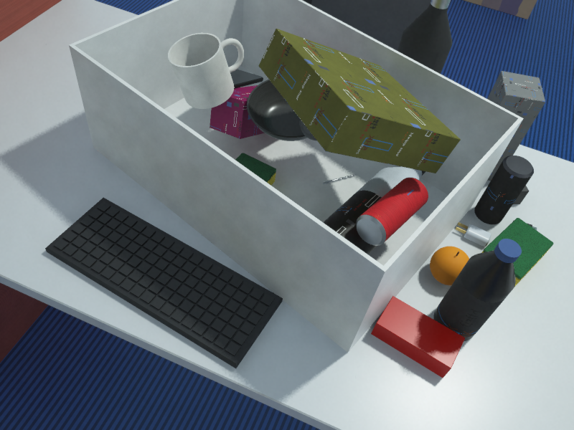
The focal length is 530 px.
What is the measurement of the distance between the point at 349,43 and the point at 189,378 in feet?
3.775

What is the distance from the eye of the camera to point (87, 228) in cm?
85.0

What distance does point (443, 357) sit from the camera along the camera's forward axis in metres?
0.753

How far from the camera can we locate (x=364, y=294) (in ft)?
2.185

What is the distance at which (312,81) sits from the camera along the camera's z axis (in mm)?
708

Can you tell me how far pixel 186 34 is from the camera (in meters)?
1.000

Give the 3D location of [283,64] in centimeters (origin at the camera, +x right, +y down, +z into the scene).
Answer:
(-0.6, -22.0, 76.7)

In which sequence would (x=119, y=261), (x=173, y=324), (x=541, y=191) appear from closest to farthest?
(x=173, y=324) < (x=119, y=261) < (x=541, y=191)

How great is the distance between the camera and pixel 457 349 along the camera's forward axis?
76.4 centimetres

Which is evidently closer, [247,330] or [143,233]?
[247,330]

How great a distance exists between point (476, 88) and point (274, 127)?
221.2 cm

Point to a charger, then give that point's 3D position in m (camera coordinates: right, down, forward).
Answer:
(475,234), at (0.333, 0.035, 0.929)

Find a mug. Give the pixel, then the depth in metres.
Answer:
(207, 75), 0.846 metres

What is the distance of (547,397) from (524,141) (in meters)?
2.051

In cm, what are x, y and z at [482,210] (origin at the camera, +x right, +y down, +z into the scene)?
(35.7, -0.9, 95.9)

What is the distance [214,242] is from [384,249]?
292 millimetres

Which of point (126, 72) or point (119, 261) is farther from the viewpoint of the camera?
point (126, 72)

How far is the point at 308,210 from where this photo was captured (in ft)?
3.099

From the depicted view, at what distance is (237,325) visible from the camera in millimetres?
771
